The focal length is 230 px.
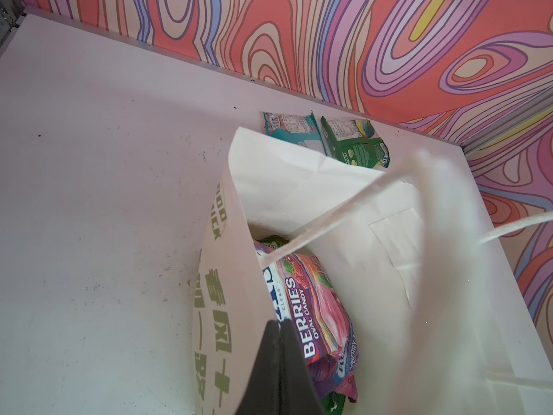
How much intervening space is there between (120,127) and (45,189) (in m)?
0.132

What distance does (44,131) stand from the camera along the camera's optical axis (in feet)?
1.077

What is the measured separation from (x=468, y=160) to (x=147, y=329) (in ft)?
3.382

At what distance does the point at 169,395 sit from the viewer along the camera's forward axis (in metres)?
0.276

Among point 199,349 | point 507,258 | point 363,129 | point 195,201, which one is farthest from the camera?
point 507,258

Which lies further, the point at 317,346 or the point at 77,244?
the point at 77,244

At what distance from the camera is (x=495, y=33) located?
501 mm

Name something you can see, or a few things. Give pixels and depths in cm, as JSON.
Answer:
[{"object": "purple packet", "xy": [304, 316], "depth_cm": 19.3}]

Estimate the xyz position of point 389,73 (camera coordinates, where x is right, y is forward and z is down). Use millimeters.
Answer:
(279, 570, -310)

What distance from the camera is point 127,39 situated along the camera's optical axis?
0.454 meters

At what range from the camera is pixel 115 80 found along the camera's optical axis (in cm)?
40.0

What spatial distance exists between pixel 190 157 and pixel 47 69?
0.252 meters

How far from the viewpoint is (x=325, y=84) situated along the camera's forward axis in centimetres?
59.0

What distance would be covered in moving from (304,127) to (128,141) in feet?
1.064

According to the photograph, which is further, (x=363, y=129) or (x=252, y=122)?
(x=363, y=129)

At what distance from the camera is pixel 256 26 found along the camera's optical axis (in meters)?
0.463

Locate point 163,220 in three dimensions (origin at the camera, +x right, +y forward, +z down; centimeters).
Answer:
(-16.9, 34.5, 1.8)

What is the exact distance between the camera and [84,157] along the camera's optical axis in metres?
0.336
